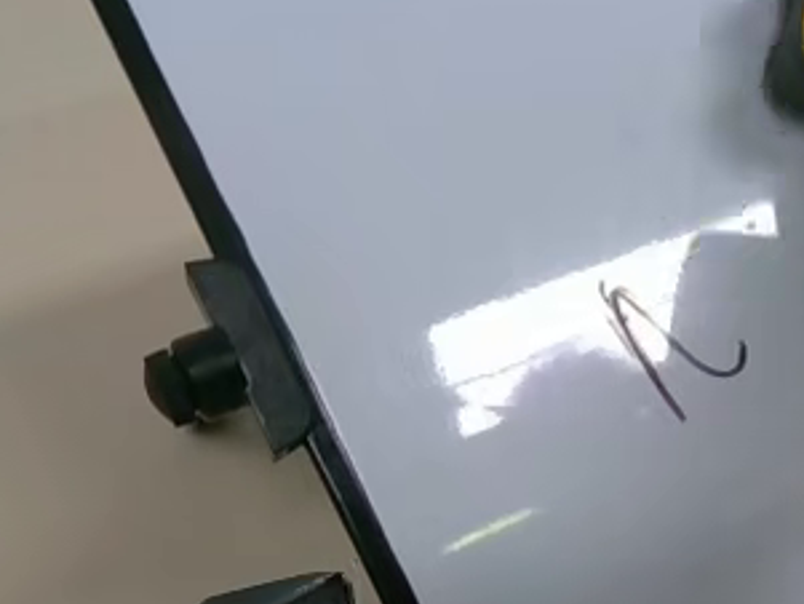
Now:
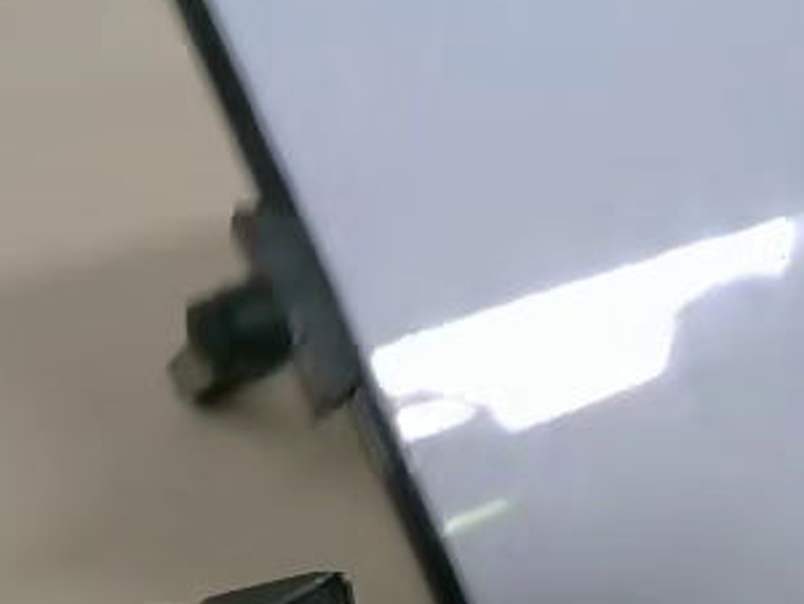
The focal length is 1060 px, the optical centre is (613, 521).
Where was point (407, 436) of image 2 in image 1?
[365, 460]
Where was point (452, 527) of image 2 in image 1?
[412, 547]
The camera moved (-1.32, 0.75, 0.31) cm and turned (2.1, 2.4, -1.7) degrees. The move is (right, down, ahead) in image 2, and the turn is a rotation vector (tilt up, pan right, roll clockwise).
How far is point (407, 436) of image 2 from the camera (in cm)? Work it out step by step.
In image 1: (365, 460)
Lens distortion: small
Corrected for the turn = (365, 460) rotated by (-2.1, -2.4, 1.7) degrees = (319, 490)
Shift in x = 319 - 407 = -88 px
Pixels from centre = 319 - 613 = -294 px
Depth = (focal length × move right - pixels from centre × move ahead) / shift = (1060 × (-1.32) - (-294) × 0.31) / (-88) = (-1399.2 - (-91.14)) / (-88) = -1308.06 / (-88) = 14.9 cm
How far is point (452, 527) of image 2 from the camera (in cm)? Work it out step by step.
In image 1: (412, 547)
Lens distortion: small
Corrected for the turn = (412, 547) rotated by (-2.1, -2.4, 1.7) degrees = (364, 580)
Shift in x = 364 - 452 = -88 px
Pixels from centre = 364 - 613 = -249 px
Depth = (focal length × move right - pixels from centre × move ahead) / shift = (1060 × (-1.32) - (-249) × 0.31) / (-88) = (-1399.2 - (-77.19)) / (-88) = -1322.01 / (-88) = 15.0 cm
